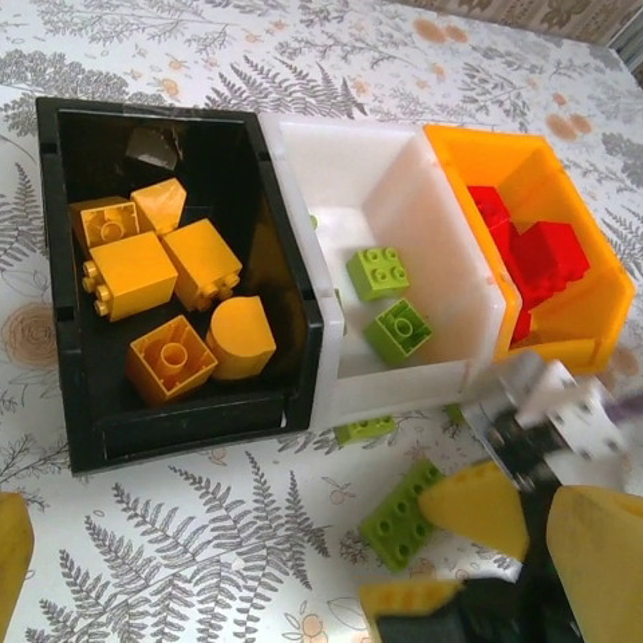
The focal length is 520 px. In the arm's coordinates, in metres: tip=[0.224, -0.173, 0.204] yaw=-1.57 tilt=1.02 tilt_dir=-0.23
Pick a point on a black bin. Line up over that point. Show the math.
Black bin: at (181, 429)
Going straight down, the gripper lands at: (149, 581)
Error right in the picture ≈ 0.002 m
Error up in the picture ≈ 0.064 m
Picture right, in the arm's axes = (cos(yaw), sin(yaw)) = (cos(-1.57), sin(-1.57)) = (0.001, -1.000)
Picture up, in the arm's axes = (-sin(yaw), cos(yaw)) = (1.000, 0.001)
Move = error right × picture right + error up × picture up = 0.002 × (0.001, -1.000) + 0.064 × (1.000, 0.001) = (0.064, -0.002) m
New position = tip + move = (0.224, -0.173) + (0.064, -0.002) = (0.288, -0.175) m
Length of the move = √(0.064² + (-0.002)²) = 0.064 m
Lined up already (within 0.02 m)? 0.064 ≥ 0.02, so no
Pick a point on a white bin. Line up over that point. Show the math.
White bin: at (395, 395)
Going straight down, the gripper lands at: (149, 581)
Error right in the picture ≈ 0.123 m
Error up in the picture ≈ 0.096 m
Picture right, in the arm's axes = (cos(yaw), sin(yaw)) = (cos(-1.57), sin(-1.57)) = (0.001, -1.000)
Picture up, in the arm's axes = (-sin(yaw), cos(yaw)) = (1.000, 0.001)
Move = error right × picture right + error up × picture up = 0.123 × (0.001, -1.000) + 0.096 × (1.000, 0.001) = (0.096, -0.123) m
New position = tip + move = (0.224, -0.173) + (0.096, -0.123) = (0.320, -0.296) m
Length of the move = √(0.096² + (-0.123)²) = 0.156 m
Lined up already (within 0.02 m)? 0.156 ≥ 0.02, so no
